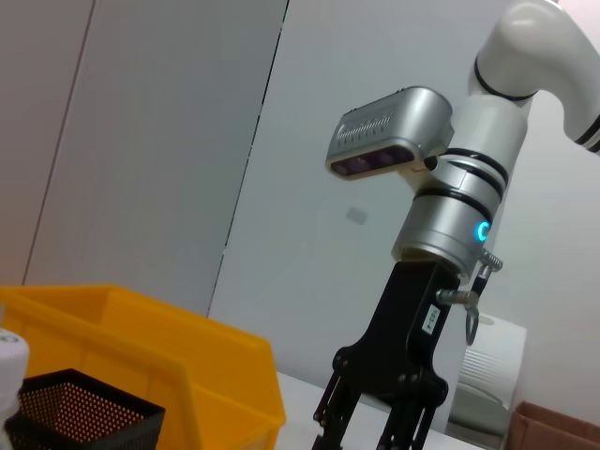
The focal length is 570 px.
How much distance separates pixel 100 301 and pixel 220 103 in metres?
0.363

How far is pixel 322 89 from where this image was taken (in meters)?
0.906

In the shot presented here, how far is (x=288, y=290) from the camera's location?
0.898 m

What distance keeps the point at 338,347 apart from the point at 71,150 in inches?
19.42

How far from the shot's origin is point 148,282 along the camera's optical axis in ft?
2.439

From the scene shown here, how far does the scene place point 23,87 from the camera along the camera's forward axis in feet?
1.627

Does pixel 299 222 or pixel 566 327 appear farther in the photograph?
pixel 566 327

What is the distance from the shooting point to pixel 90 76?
566 millimetres

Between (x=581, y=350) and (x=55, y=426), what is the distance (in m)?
2.541

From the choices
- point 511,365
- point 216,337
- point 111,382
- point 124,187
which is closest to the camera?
point 111,382

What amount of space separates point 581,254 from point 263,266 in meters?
2.014

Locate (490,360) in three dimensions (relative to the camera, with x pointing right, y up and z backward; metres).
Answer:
(0.822, -0.555, -2.404)

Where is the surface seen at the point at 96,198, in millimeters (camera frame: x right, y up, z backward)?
(-211, 32, -613)

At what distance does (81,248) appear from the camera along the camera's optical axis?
60.9 centimetres

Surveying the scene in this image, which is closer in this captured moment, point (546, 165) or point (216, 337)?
point (216, 337)

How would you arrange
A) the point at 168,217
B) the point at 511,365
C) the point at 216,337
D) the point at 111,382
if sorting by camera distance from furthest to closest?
the point at 511,365
the point at 168,217
the point at 216,337
the point at 111,382

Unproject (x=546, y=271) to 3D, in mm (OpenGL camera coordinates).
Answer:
(1095, -189, -2503)

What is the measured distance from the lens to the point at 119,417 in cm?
33.6

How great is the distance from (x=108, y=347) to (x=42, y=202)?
0.203 meters

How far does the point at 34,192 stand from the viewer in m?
0.533

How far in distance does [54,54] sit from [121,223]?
0.684 feet

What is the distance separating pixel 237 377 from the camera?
0.510 meters

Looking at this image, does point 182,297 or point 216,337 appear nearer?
point 216,337
